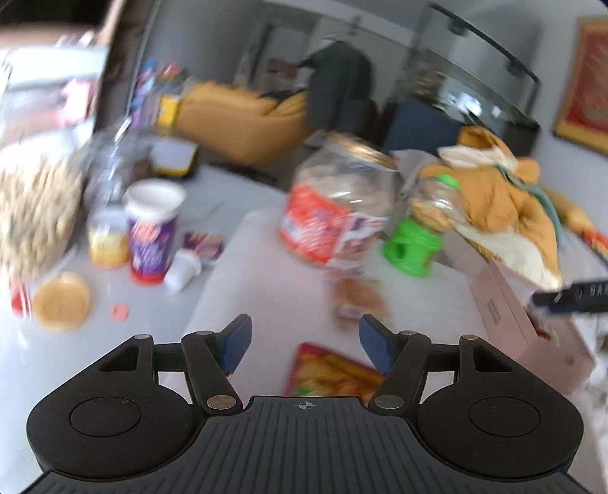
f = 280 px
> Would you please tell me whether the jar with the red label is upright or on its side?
It is upright.
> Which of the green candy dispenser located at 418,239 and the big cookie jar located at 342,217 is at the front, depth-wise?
The big cookie jar is the nearer one.
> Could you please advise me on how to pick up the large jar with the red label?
Please grip it gently but firmly around its body, keep it upright, and avoid lifting it by the lid.
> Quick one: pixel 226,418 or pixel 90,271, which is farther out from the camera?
Looks like pixel 90,271.
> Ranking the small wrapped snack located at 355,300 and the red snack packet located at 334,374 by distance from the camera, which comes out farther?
the small wrapped snack
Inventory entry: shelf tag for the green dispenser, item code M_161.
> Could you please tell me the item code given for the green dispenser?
The item code is M_161.
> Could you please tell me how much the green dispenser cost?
I'm sorry, but the photo doesn't show what the green dispenser cost.
